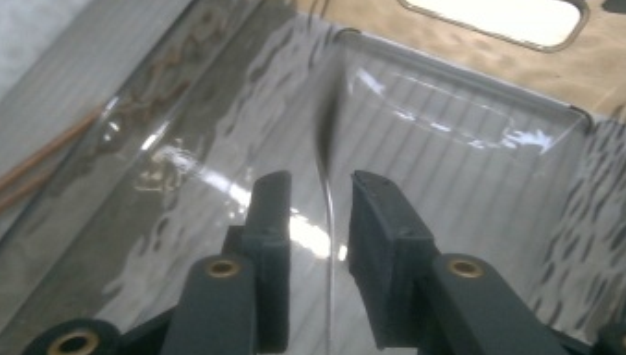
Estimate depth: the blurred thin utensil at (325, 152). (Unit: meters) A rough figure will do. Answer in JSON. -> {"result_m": 0.22}
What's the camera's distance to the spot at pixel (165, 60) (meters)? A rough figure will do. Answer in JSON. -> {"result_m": 0.16}
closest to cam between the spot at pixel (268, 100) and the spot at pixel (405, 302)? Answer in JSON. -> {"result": "spot at pixel (405, 302)"}
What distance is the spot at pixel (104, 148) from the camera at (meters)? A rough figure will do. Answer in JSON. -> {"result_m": 0.15}
